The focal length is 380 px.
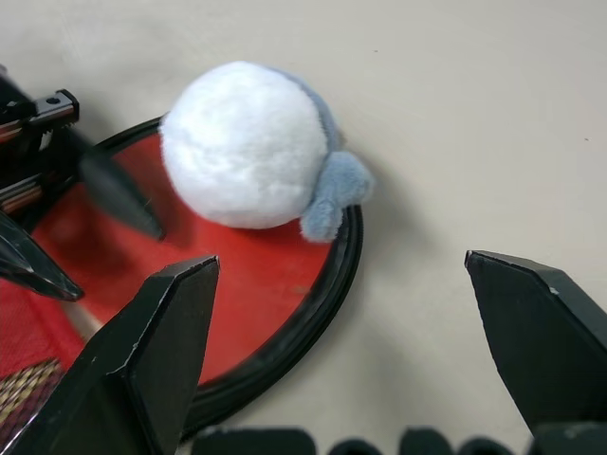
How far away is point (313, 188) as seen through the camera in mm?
152

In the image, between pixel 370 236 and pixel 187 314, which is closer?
pixel 187 314

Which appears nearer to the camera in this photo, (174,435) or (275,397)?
(174,435)

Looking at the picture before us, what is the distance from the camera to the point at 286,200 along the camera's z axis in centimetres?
14.9

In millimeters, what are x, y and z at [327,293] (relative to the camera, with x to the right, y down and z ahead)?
(14, 30, 173)

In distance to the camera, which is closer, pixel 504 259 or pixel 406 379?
pixel 504 259

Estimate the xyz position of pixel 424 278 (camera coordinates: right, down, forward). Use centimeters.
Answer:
(6.3, 2.5, 18.6)

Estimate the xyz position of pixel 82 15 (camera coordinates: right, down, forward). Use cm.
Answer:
(-18.2, -17.9, 31.3)

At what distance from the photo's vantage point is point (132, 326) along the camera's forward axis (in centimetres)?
6.4

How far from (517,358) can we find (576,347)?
0.017 meters

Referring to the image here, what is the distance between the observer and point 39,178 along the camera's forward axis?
189mm

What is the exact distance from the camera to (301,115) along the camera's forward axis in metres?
0.148

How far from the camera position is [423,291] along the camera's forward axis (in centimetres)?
18.2

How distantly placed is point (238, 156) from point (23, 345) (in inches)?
4.64

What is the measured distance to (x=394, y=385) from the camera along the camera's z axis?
16.1cm

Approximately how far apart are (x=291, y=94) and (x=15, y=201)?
0.146 metres

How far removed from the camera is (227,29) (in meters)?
0.302

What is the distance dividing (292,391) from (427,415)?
5.7cm

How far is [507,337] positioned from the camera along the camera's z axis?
3.24 inches

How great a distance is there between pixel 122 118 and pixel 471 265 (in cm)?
23.7
